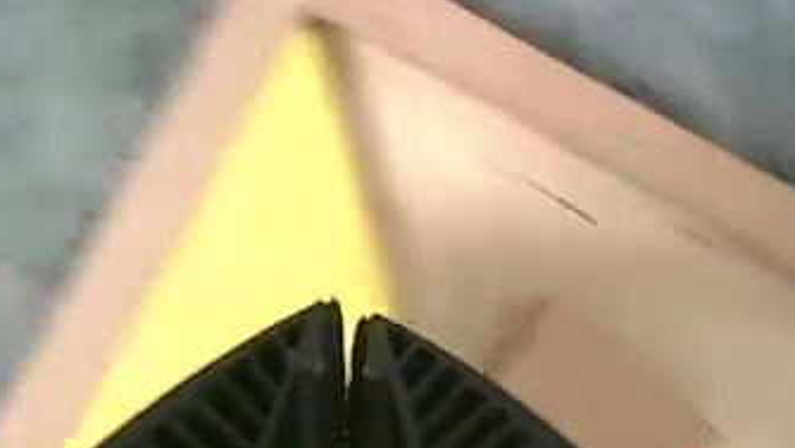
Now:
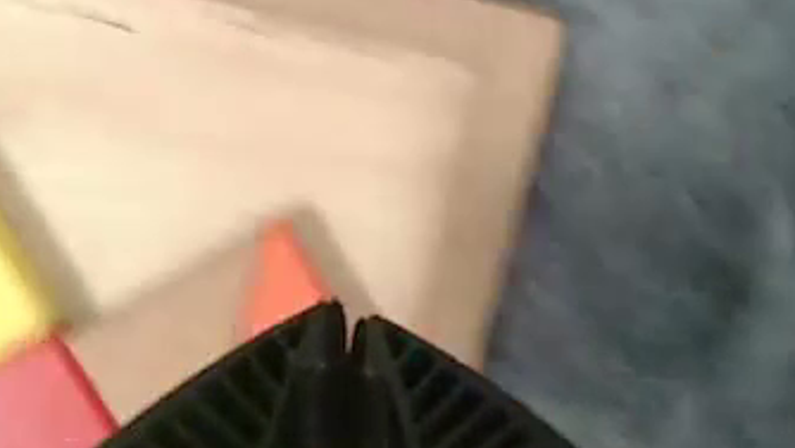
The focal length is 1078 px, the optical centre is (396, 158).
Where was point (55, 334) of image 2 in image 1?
out of view
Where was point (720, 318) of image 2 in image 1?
out of view
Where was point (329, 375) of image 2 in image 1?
on the gripper
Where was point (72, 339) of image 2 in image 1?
out of view
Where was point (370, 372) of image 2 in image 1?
on the gripper
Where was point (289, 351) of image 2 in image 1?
on the gripper
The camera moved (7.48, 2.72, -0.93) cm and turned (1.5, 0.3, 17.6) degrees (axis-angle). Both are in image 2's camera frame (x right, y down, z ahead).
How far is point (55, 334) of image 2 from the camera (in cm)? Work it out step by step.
Same point in image 1: out of view, so can't triangulate
Depth by eye ≈ 16.5 cm
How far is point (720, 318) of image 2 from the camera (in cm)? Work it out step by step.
Same point in image 1: out of view, so can't triangulate
Depth by eye ≈ 17.4 cm
